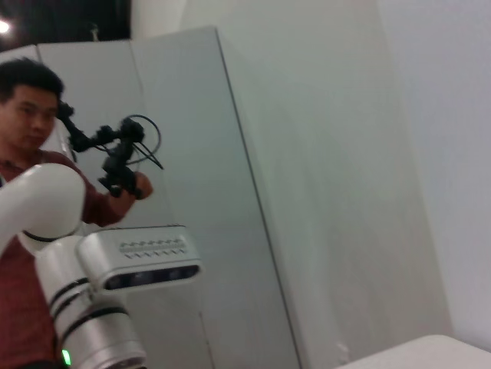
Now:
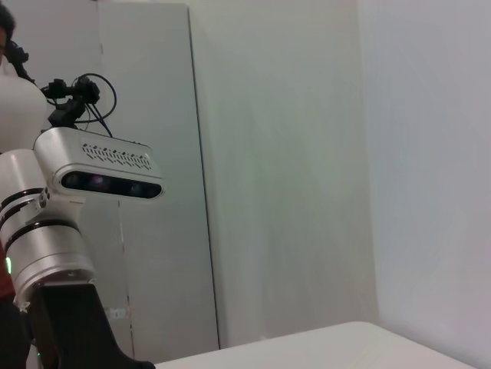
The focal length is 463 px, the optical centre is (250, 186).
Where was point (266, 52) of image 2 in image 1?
[297, 58]
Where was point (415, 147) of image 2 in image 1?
[463, 149]
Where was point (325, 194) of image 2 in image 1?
[379, 195]
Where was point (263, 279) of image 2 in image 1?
[329, 284]
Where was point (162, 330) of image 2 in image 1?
[237, 342]
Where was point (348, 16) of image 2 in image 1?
[374, 11]
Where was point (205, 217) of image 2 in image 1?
[262, 226]
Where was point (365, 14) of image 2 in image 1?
[389, 17]
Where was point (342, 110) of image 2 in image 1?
[383, 107]
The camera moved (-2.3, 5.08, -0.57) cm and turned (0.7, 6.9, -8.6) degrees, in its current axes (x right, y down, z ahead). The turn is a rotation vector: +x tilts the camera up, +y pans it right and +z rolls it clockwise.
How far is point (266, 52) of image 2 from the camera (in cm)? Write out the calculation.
In image 1: (297, 58)
Lens distortion: small
Corrected for the turn = (297, 58) rotated by (-0.7, -6.9, 8.6) degrees = (259, 69)
Shift in y = 69 - 52 = 17 px
Pixels from centre = 69 - 186 = -117 px
Depth = (focal length * move down - pixels from centre * move ahead) / shift = (463 * 5.08 - (-117) * (-0.57)) / 17 = (2352.04 - 66.69) / 17 = 2285.35 / 17 = 134.4 cm
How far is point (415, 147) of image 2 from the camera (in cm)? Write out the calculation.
In image 1: (463, 149)
Lens distortion: small
Corrected for the turn = (463, 149) rotated by (-0.7, -6.9, 8.6) degrees = (401, 183)
Shift in y = 183 - 147 = 36 px
Pixels from centre = 183 - 186 = -3 px
Depth = (focal length * move down - pixels from centre * move ahead) / shift = (463 * 5.08 - (-3) * (-0.57)) / 36 = (2352.04 - 1.71) / 36 = 2350.33 / 36 = 65.3 cm
